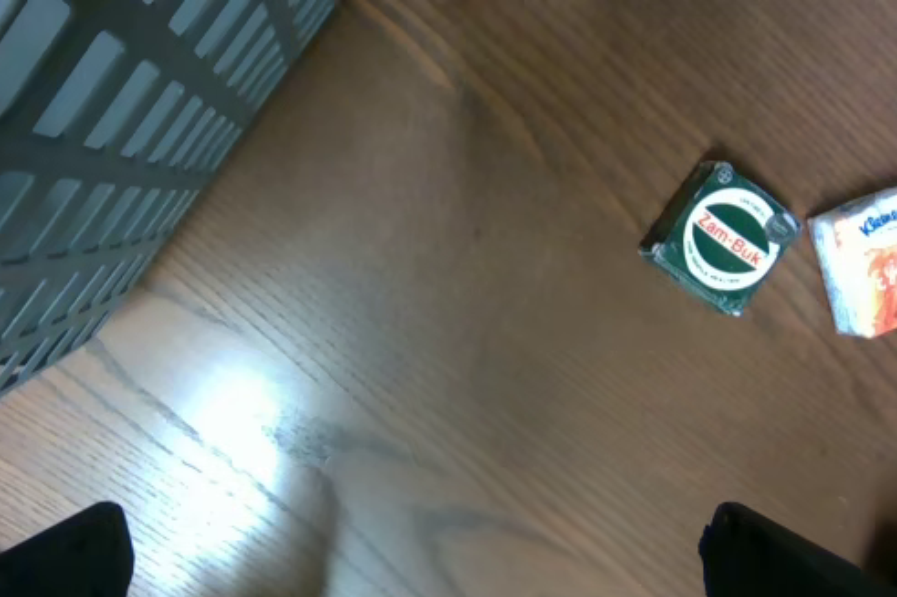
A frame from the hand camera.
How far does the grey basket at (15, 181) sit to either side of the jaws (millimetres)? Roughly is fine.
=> Approximately 94 mm left.
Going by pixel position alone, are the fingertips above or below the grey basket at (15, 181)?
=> The fingertips appear below the grey basket at (15, 181) in the image.
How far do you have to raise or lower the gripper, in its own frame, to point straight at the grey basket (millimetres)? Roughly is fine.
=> Jog 42 mm up.
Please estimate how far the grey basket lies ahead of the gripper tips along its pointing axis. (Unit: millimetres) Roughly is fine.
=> 72 mm ahead.
